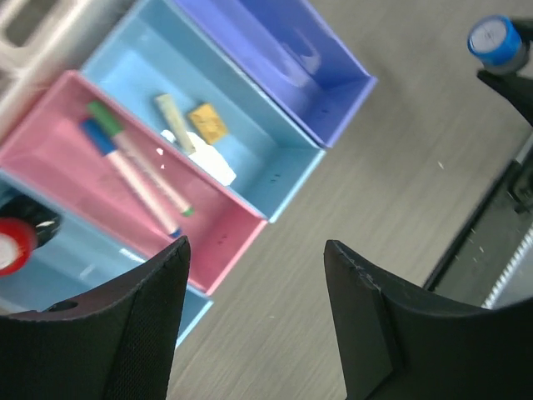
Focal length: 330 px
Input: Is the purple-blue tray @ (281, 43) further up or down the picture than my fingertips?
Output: In the picture, the purple-blue tray @ (281, 43) appears further up.
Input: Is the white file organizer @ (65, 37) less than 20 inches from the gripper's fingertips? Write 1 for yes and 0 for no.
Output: 1
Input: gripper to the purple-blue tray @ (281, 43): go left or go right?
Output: Right, I think.
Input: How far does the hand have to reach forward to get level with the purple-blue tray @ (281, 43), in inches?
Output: 9.0 inches from the fingertips.
